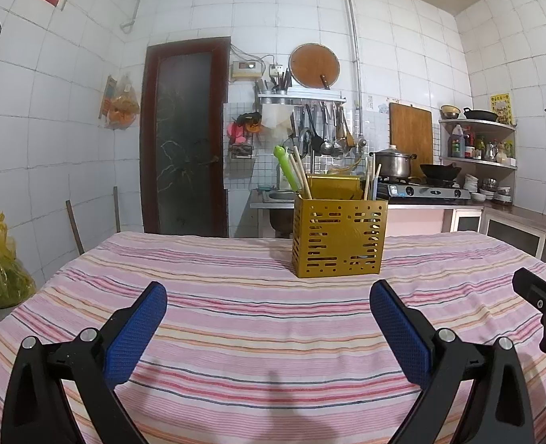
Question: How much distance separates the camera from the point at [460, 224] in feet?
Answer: 4.0 feet

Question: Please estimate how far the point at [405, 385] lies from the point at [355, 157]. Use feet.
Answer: 5.4 feet

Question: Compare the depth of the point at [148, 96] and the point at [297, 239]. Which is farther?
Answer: The point at [148, 96]

